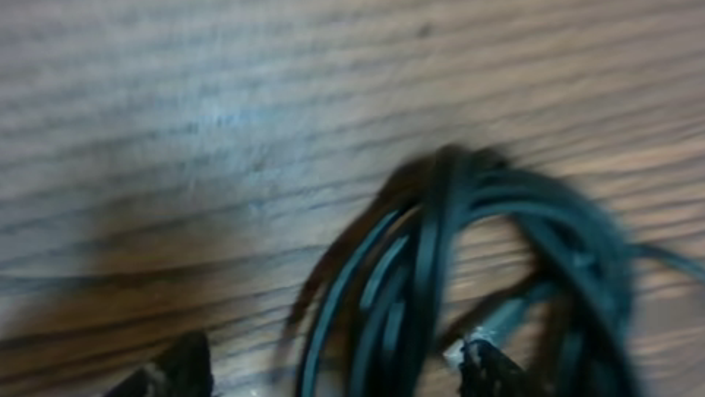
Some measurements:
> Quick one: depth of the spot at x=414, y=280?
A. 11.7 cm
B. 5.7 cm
A. 11.7 cm
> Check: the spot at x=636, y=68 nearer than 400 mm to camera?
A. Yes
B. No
A. Yes
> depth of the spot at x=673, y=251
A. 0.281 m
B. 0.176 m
B. 0.176 m
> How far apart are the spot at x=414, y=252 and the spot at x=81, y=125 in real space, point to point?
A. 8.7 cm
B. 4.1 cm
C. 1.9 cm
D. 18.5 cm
A. 8.7 cm
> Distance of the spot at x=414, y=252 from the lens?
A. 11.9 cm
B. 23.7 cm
A. 11.9 cm
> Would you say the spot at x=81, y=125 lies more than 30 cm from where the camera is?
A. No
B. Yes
A. No
